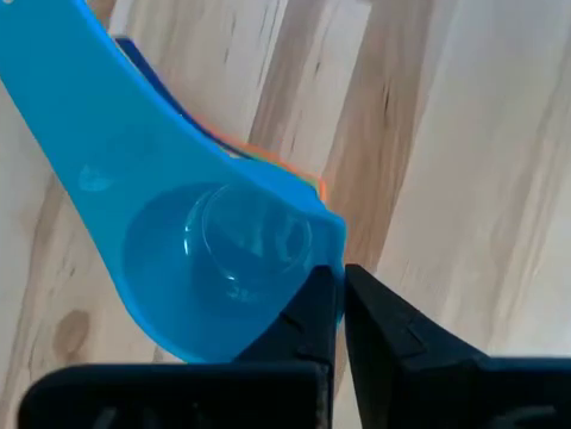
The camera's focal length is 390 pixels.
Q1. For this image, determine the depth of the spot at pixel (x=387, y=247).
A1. Around 8.4 in

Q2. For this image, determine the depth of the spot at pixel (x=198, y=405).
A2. Around 1.4 in

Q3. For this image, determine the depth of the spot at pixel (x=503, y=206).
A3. Around 8.3 in

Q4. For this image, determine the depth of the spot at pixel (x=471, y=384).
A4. Around 1.5 in

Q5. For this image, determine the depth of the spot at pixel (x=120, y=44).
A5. Around 8.3 in

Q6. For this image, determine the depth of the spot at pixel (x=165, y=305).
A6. Around 4.7 in

